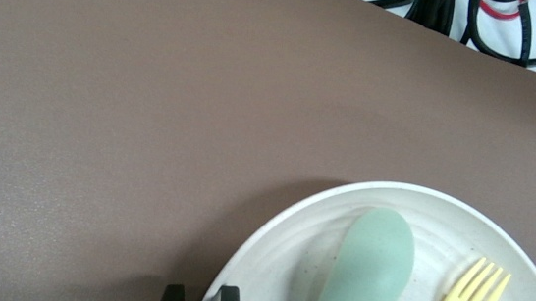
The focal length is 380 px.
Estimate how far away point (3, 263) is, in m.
0.16
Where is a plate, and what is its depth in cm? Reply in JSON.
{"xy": [275, 269], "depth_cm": 17.5}
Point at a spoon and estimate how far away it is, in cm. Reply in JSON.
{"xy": [369, 275], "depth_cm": 17.7}
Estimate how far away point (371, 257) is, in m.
0.18
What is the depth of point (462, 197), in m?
0.21
